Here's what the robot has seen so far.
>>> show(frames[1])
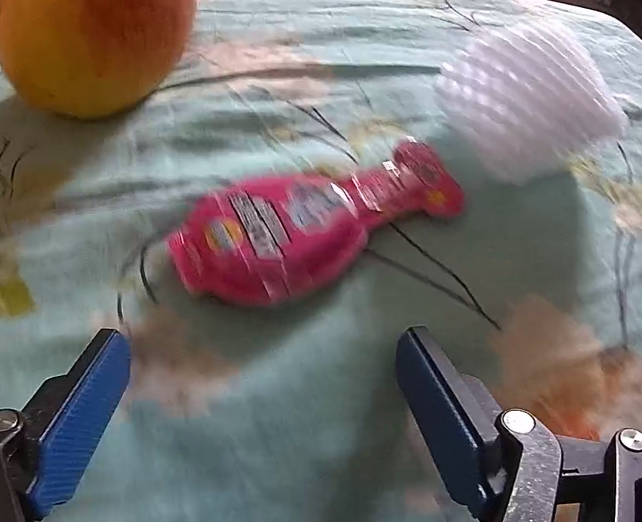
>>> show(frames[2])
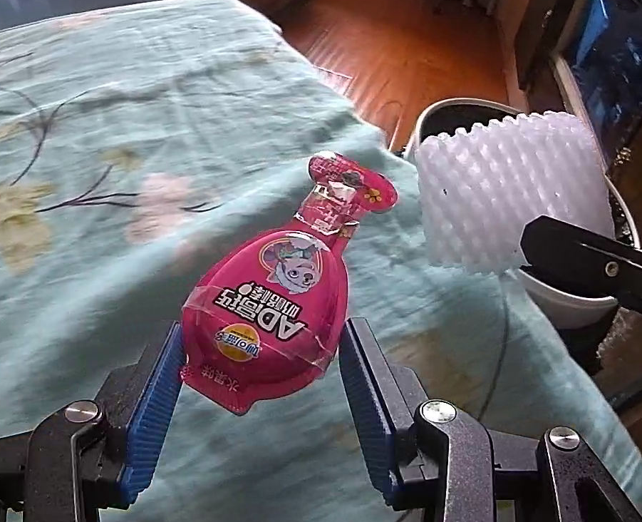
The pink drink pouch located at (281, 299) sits 5 inches from the camera.
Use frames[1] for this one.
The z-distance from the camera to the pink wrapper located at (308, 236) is 5 inches.
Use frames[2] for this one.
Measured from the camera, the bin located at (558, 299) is 9 inches away.
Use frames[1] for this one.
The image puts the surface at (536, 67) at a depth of 5 inches.
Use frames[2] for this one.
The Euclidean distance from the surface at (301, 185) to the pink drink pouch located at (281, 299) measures 3 inches.
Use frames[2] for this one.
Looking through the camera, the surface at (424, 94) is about 50 inches away.
